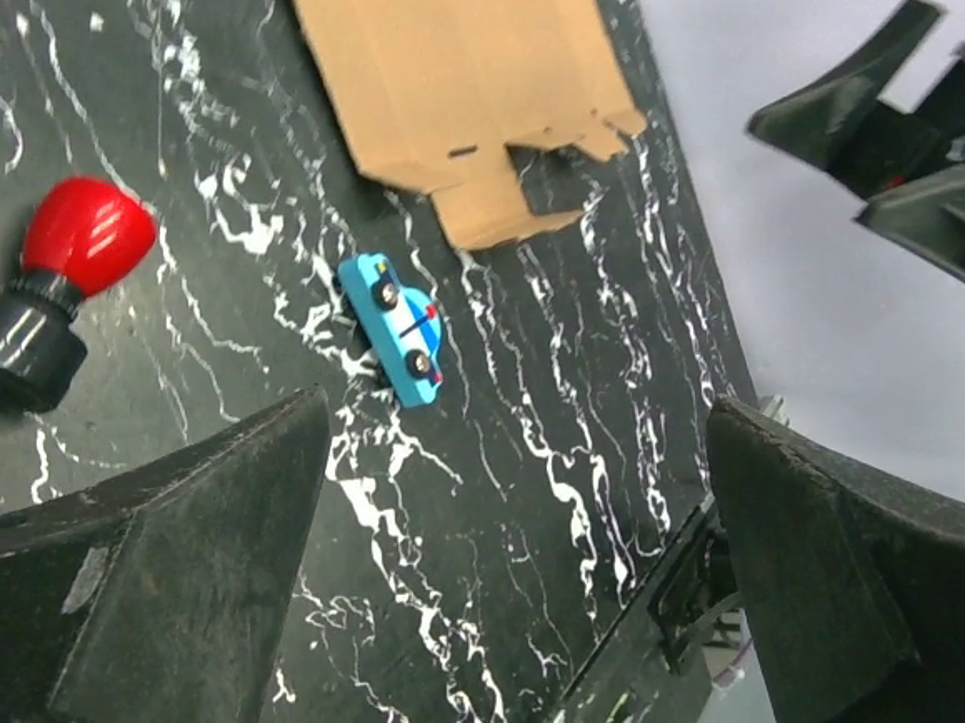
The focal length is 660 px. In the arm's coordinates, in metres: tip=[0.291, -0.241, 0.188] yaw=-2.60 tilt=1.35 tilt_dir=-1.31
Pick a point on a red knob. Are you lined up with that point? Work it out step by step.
Red knob: pixel (90, 232)
Where the gripper would land if it went straight down: (171, 466)
Offset right in the picture: about -0.054 m
Offset up in the picture: about 0.069 m
Picture right, in the arm's axes = (cos(yaw), sin(yaw)) = (cos(-2.60), sin(-2.60)) = (-0.857, -0.516)
Picture up, in the arm's axes = (-sin(yaw), cos(yaw)) = (0.516, -0.857)
Move = offset right * picture right + offset up * picture up = -0.054 * (-0.857, -0.516) + 0.069 * (0.516, -0.857) = (0.082, -0.031) m
Goal = tip + move = (0.291, -0.241) + (0.082, -0.031) = (0.373, -0.272) m
Length of the move = sqrt(0.082^2 + (-0.031)^2) = 0.088 m
Lined up (within 0.02 m)? 0.088 >= 0.02, so no
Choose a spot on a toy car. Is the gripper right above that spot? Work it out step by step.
Toy car: pixel (397, 315)
Where the gripper would land if it went straight down: (171, 466)
Offset right in the picture: about 0.086 m
Offset up in the picture: about 0.083 m
Picture right, in the arm's axes = (cos(yaw), sin(yaw)) = (cos(-2.60), sin(-2.60)) = (-0.857, -0.516)
Picture up, in the arm's axes = (-sin(yaw), cos(yaw)) = (0.516, -0.857)
Move = offset right * picture right + offset up * picture up = 0.086 * (-0.857, -0.516) + 0.083 * (0.516, -0.857) = (-0.031, -0.116) m
Goal = tip + move = (0.291, -0.241) + (-0.031, -0.116) = (0.260, -0.357) m
Length of the move = sqrt((-0.031)^2 + (-0.116)^2) = 0.120 m
Lined up (within 0.02 m)? 0.120 >= 0.02, so no
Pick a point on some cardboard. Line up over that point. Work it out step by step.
Cardboard: pixel (457, 39)
Where the gripper would land if it went straight down: (171, 466)
Offset right in the picture: about 0.128 m
Offset up in the picture: about 0.296 m
Picture right, in the arm's axes = (cos(yaw), sin(yaw)) = (cos(-2.60), sin(-2.60)) = (-0.857, -0.516)
Picture up, in the arm's axes = (-sin(yaw), cos(yaw)) = (0.516, -0.857)
Move = offset right * picture right + offset up * picture up = 0.128 * (-0.857, -0.516) + 0.296 * (0.516, -0.857) = (0.043, -0.320) m
Goal = tip + move = (0.291, -0.241) + (0.043, -0.320) = (0.334, -0.561) m
Length of the move = sqrt(0.043^2 + (-0.320)^2) = 0.323 m
Lined up to begin with (within 0.02 m)? 0.323 >= 0.02, so no
